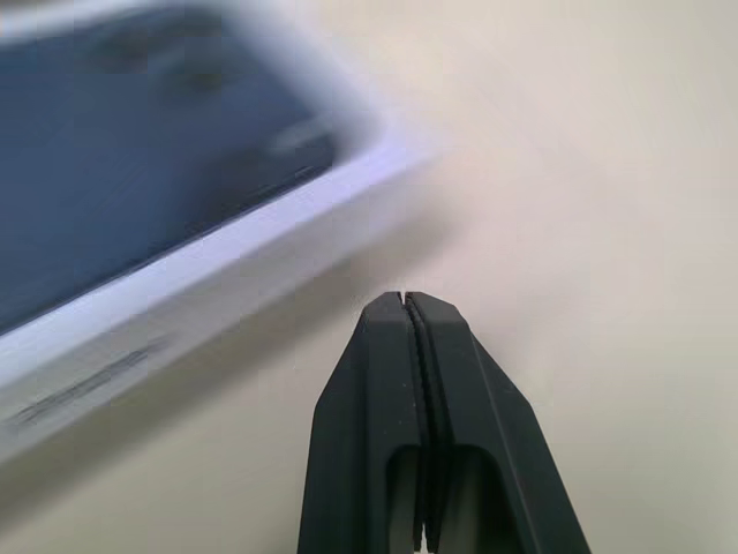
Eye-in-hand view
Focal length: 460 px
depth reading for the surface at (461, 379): 66 millimeters
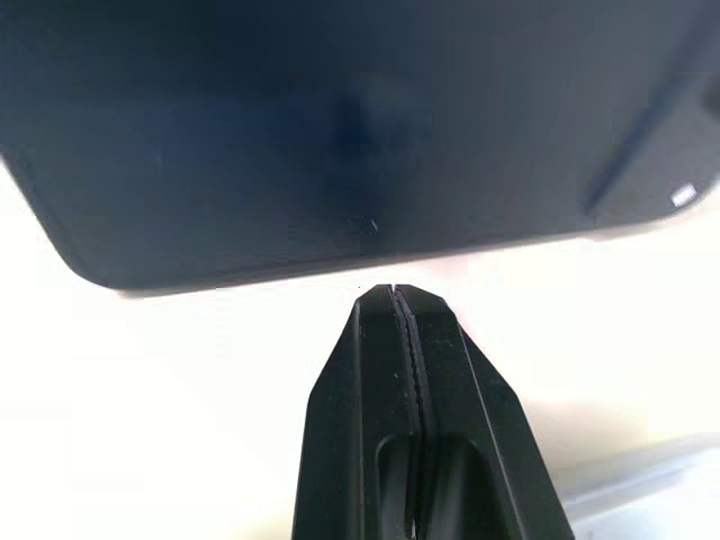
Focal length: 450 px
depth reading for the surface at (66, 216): 125 millimeters
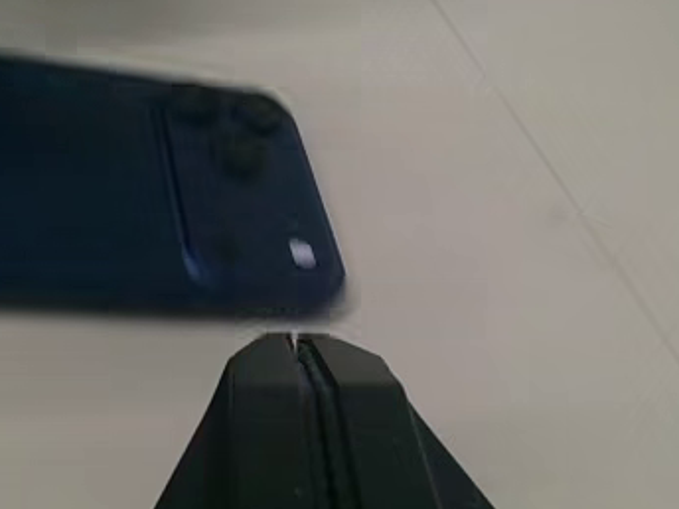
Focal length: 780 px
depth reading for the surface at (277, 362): 80 millimeters
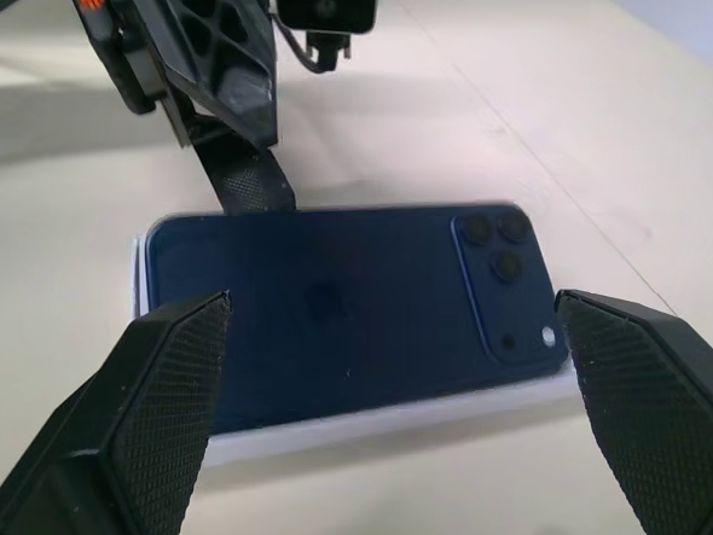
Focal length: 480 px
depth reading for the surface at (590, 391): 89 millimeters
